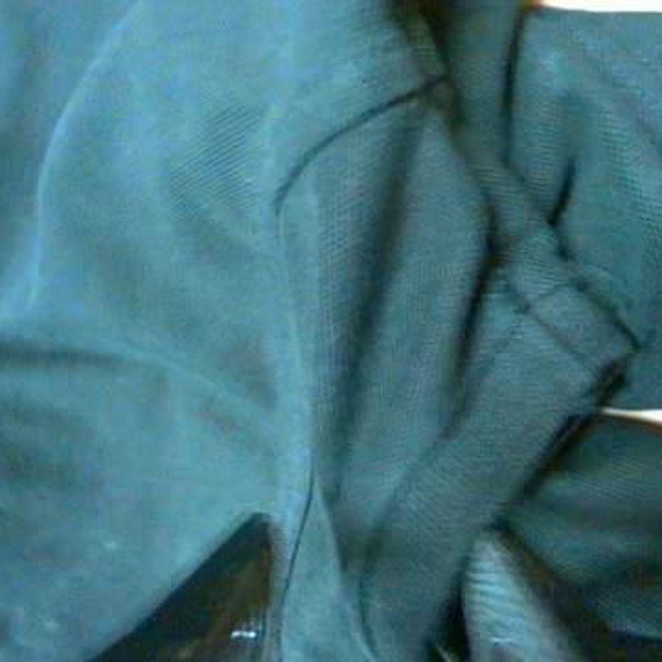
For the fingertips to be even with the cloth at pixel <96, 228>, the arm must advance 82mm.
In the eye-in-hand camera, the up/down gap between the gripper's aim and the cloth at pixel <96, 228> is 30mm up.
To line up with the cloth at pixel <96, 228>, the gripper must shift left.
